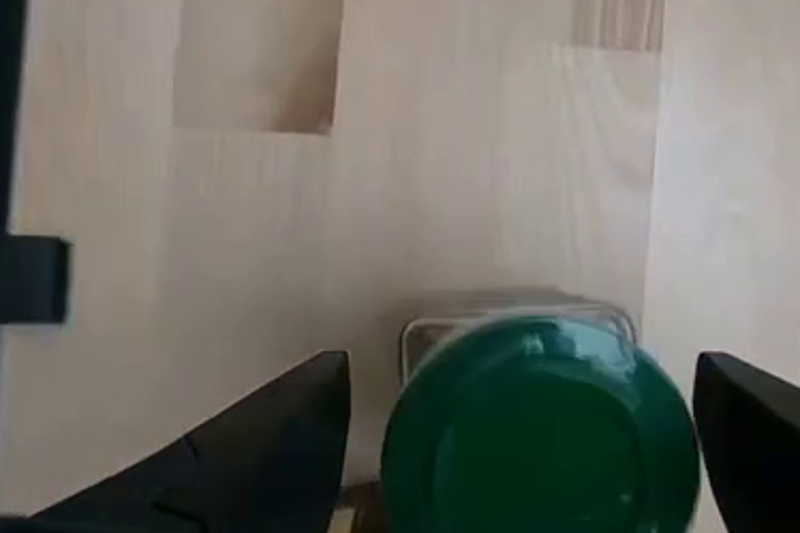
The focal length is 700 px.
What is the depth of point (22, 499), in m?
0.20
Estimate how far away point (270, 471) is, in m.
0.07
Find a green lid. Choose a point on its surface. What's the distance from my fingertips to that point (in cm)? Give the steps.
Where the fingertips would meet: at (521, 375), depth ≈ 10.9 cm
Green lid: at (542, 461), depth ≈ 9.5 cm
Ahead = object depth - fingertip depth = 9.5 - 10.9 = -1.4 cm
Right of the fingertips ≈ 0.2 cm
Down from the fingertips ≈ 0.9 cm
Total distance = √(ahead² + right² + down²) = √((-1.4)² + 0.2² + 0.9²) = 1.7 cm
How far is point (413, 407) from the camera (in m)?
0.10
